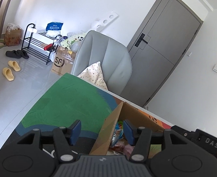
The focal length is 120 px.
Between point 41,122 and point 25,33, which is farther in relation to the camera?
point 25,33

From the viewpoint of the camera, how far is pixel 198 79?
1.20 m

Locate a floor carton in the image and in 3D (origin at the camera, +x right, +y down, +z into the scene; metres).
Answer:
(62, 62), at (-0.642, -0.361, 1.575)

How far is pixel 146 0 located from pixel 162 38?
643 millimetres

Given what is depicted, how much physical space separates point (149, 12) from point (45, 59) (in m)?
1.80

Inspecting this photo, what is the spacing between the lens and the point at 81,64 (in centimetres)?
71.5

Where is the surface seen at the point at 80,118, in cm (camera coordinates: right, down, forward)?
(-7.4, 8.0, 30.7)

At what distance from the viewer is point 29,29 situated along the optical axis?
1446mm

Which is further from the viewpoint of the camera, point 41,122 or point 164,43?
point 164,43

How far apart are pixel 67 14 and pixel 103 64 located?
132.0cm

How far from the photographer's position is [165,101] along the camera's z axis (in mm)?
1691

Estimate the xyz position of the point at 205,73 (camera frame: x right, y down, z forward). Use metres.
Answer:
(1.178, -0.190, 1.110)

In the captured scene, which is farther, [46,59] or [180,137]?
[46,59]

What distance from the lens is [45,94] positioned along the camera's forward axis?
1.001 feet

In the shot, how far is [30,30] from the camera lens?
1.45 meters

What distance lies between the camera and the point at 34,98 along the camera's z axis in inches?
44.47

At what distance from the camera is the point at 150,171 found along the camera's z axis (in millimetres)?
47

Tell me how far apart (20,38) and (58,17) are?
2.999 feet

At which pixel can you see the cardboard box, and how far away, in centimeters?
(110, 128), 20.8 centimeters
